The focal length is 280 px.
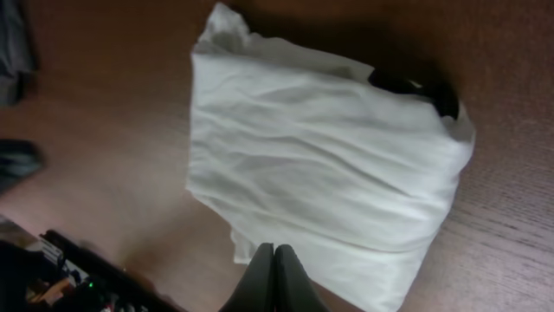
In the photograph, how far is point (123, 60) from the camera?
0.32 meters

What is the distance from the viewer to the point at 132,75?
1.060 ft

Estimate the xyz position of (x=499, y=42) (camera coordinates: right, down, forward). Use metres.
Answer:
(0.137, -0.068, 0.168)

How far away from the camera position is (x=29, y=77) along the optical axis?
0.43 m

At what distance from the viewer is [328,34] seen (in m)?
0.21

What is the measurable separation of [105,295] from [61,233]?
0.18 metres

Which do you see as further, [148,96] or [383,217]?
[148,96]

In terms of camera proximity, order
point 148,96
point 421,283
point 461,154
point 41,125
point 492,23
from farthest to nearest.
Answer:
point 41,125 > point 148,96 > point 421,283 > point 492,23 > point 461,154

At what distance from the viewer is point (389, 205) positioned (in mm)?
170

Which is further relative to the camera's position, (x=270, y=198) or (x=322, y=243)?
(x=270, y=198)

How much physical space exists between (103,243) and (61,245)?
14.8 centimetres

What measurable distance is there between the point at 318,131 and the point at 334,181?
3.5 cm

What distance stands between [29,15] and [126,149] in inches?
8.79

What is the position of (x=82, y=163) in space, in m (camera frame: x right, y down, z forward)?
(-0.302, 0.013, 0.439)

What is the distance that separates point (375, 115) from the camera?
156 mm

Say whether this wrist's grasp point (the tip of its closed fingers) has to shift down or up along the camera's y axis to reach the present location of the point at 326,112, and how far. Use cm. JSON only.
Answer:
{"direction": "up", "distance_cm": 6.1}

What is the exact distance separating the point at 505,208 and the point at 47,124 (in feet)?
1.95

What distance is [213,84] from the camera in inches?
8.97

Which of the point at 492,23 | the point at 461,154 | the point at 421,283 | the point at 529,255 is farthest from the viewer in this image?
the point at 421,283

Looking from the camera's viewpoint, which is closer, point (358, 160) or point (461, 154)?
point (461, 154)

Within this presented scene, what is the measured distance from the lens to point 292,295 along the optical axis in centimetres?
6.0

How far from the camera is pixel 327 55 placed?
0.20 meters

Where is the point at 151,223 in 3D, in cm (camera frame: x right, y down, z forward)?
(-17.9, 9.8, 40.5)

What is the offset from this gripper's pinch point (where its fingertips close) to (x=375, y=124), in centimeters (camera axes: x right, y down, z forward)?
(5.7, -5.2, 6.2)

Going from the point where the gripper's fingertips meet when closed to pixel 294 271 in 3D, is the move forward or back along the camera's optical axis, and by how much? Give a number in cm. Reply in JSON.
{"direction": "back", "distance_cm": 2.3}

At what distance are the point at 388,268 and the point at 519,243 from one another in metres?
0.10

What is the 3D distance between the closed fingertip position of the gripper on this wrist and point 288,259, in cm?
1.7
